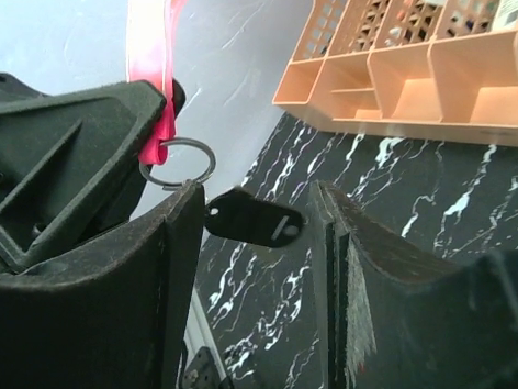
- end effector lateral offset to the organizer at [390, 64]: 13.3 cm right
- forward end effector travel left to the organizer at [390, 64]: 27.8 cm
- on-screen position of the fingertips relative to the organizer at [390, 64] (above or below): below
